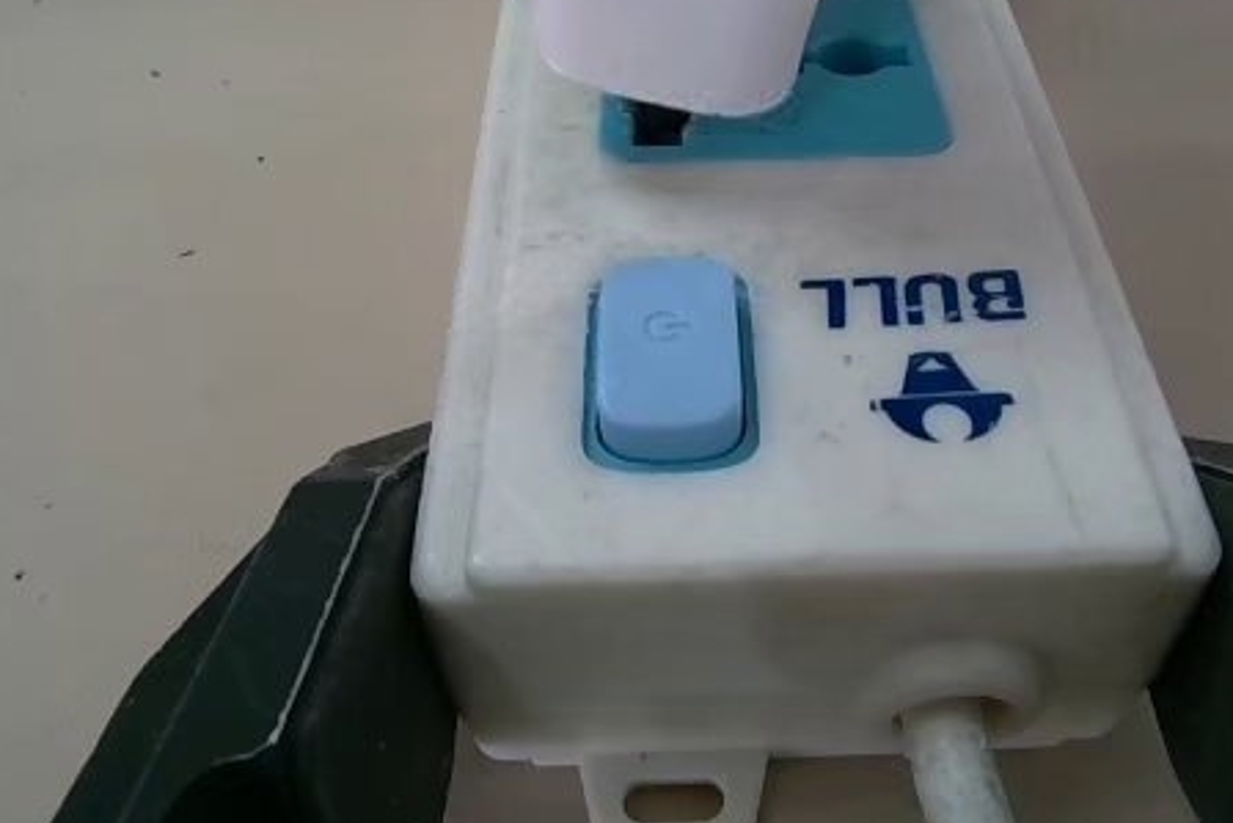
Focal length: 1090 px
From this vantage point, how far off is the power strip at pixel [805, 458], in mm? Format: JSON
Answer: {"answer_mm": 76}
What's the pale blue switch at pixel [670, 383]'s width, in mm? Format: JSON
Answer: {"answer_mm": 11}
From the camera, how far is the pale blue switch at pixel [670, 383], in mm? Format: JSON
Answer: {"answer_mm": 77}
